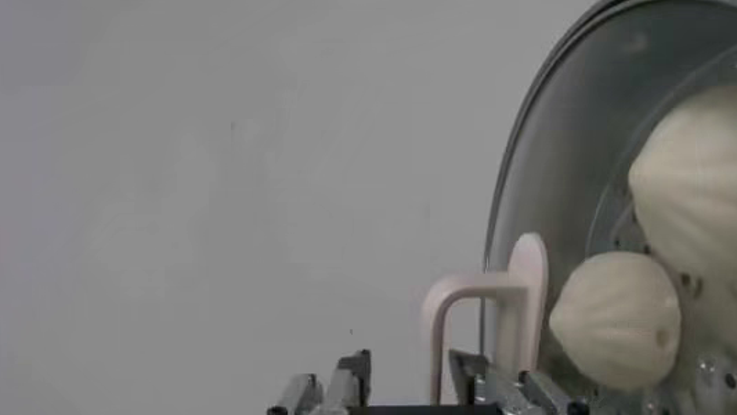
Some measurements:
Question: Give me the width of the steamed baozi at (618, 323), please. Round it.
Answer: 6 centimeters

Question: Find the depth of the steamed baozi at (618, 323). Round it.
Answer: 23 centimeters

